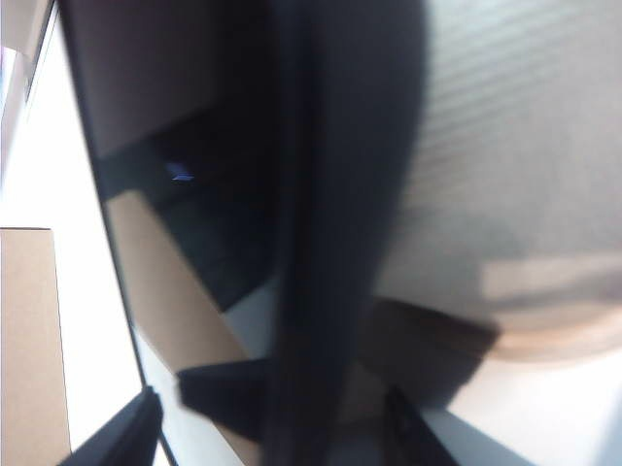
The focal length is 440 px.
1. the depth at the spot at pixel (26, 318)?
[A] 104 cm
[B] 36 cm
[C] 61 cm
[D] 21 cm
B
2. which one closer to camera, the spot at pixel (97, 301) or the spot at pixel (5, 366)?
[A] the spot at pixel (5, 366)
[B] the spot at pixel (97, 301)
B
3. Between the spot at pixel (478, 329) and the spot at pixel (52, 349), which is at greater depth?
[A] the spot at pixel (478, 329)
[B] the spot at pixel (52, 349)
B
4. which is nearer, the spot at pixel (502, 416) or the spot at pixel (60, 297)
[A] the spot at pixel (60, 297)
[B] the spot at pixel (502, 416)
B
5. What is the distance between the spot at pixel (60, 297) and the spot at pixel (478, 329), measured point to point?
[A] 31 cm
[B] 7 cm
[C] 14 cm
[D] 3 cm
A
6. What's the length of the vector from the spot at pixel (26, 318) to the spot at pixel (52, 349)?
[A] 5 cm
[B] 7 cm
A
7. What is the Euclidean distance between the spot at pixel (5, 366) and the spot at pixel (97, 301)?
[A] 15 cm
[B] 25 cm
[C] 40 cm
A
